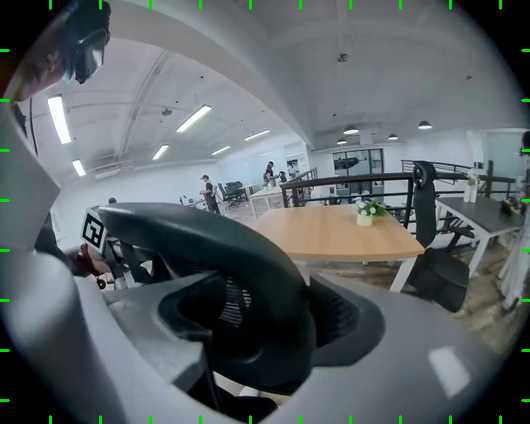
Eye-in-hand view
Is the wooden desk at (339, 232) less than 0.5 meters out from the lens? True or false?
False
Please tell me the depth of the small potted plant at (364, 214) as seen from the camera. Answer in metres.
0.67 meters
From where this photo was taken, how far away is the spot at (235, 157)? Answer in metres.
6.17 meters
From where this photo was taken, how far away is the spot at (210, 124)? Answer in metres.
4.10 meters
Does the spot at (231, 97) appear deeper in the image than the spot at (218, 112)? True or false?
False
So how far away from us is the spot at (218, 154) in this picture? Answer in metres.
6.30 meters
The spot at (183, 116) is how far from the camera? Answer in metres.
2.95 meters
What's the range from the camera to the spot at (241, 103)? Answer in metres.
3.34 meters
